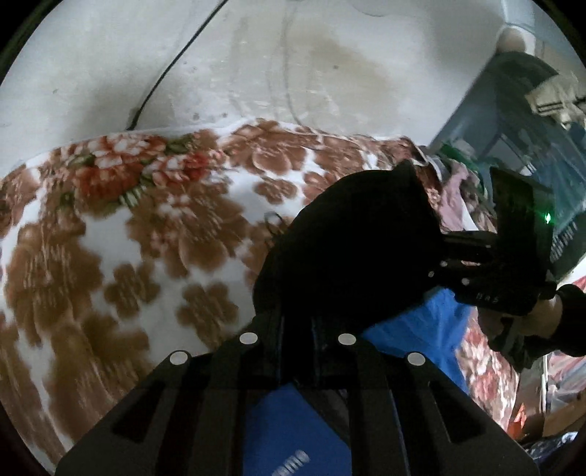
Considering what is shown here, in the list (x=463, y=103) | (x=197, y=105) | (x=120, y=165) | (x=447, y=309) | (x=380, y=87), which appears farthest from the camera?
(x=463, y=103)

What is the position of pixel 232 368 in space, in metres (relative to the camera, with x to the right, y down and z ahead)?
(-0.022, 0.043, 0.065)

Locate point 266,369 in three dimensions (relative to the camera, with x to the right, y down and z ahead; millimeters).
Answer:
(-11, 45, 70)

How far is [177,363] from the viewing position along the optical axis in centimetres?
6.4

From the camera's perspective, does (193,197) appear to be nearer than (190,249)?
No

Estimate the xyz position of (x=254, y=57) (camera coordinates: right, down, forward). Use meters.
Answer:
(-0.087, -0.374, 0.335)

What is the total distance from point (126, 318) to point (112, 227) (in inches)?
5.26

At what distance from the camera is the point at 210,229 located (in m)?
0.345

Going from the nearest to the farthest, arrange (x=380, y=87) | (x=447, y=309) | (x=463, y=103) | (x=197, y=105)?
(x=197, y=105), (x=447, y=309), (x=380, y=87), (x=463, y=103)

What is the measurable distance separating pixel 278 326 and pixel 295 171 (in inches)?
17.67

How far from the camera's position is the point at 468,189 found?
3.153 feet

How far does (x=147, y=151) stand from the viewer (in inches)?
12.58

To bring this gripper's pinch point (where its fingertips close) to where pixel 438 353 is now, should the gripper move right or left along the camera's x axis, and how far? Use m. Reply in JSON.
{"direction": "right", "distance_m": 0.302}

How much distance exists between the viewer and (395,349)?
34.3cm

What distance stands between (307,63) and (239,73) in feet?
0.536

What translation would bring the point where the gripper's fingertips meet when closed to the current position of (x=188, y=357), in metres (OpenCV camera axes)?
(-0.039, 0.007, -0.063)

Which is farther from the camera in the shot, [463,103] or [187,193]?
[463,103]

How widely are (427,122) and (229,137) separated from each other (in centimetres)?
96.3

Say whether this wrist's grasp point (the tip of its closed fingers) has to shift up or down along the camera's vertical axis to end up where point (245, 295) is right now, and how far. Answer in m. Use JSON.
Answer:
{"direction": "down", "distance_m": 0.042}

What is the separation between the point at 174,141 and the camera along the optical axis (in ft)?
1.188

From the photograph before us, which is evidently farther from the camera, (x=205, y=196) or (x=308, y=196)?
(x=308, y=196)

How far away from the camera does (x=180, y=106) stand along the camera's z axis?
34.5cm

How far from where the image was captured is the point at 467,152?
105.7 centimetres

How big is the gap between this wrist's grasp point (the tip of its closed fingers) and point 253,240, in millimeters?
265

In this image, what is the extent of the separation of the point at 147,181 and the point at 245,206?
0.186 m

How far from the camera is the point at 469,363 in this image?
402 millimetres

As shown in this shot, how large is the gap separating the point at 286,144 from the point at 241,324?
40.9 cm
